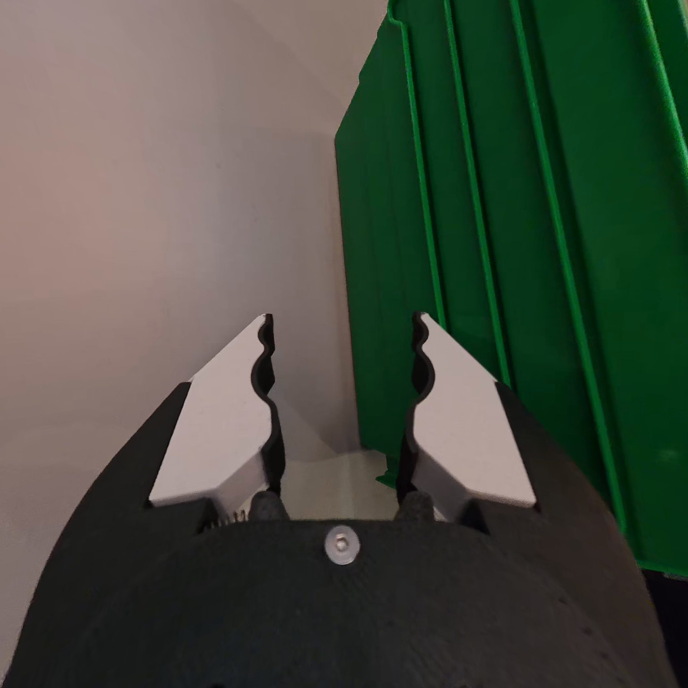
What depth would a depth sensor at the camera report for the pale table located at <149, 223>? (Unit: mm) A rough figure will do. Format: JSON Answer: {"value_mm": 174}
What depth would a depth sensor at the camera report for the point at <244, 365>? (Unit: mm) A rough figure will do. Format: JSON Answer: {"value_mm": 97}
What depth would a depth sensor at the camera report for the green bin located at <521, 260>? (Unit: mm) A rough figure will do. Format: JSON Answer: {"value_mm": 109}
